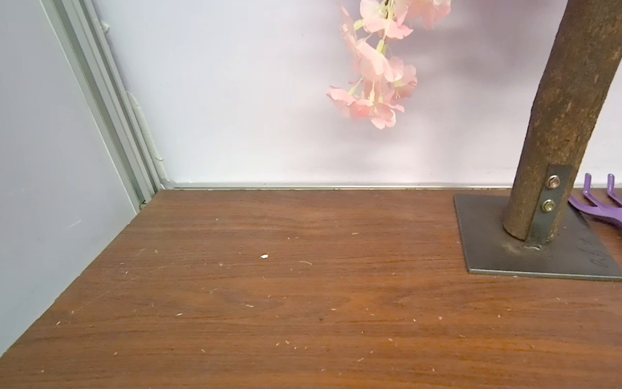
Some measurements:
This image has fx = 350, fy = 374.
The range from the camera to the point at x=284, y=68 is 44.5 cm.
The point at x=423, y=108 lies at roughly 42.6 cm from the camera.
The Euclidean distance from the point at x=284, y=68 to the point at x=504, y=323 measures 35.7 cm.
